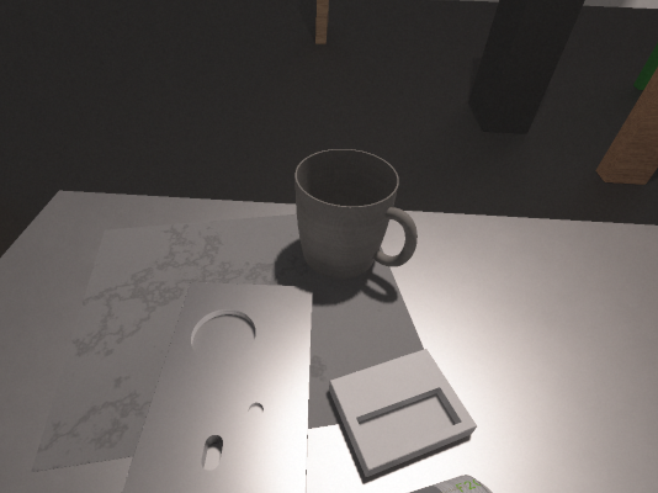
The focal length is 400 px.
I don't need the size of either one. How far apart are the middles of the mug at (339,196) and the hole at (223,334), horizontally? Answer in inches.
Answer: 5.6
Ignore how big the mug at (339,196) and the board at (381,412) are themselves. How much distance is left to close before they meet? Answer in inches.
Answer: 2.9
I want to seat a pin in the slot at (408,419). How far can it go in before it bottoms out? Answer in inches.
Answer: 0.4
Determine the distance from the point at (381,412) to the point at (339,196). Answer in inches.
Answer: 8.2
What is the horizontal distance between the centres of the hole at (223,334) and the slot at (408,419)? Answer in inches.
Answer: 5.8
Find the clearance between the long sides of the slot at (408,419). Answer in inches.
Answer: 1.0
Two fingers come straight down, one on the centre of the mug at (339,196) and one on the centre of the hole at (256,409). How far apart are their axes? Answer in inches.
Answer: 7.0
